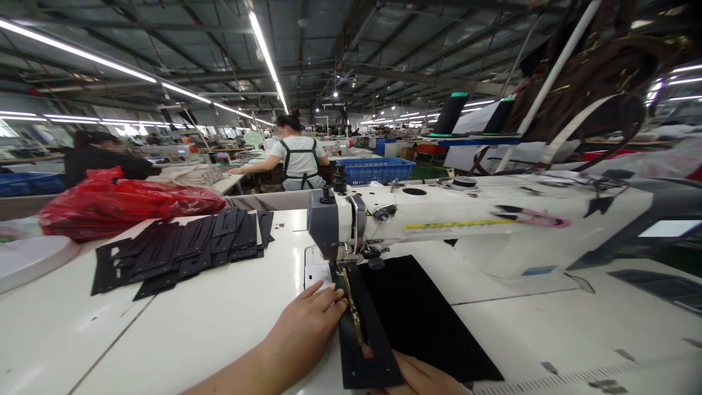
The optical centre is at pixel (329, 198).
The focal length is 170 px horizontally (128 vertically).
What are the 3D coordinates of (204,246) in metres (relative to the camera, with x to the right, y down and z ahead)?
(-0.288, 0.148, 0.394)

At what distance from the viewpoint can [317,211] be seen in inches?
7.84

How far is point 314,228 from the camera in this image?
20.7cm

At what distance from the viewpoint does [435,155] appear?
481.5 centimetres

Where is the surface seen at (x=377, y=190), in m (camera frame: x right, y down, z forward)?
(0.065, -0.014, 0.231)

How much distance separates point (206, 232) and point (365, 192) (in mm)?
454

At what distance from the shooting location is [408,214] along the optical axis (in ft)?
0.67

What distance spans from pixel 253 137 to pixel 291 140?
2.57 meters

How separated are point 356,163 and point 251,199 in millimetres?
1361

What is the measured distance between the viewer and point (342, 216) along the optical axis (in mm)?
199

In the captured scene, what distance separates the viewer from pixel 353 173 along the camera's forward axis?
156.3 centimetres

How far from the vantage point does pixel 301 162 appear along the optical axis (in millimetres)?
1414

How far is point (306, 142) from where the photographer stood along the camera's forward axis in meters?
1.38

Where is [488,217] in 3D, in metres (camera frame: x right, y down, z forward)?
(0.201, 0.033, 0.216)

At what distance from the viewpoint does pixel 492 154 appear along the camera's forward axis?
3236 mm

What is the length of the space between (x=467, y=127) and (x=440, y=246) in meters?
0.53

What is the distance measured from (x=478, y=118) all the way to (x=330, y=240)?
0.73m
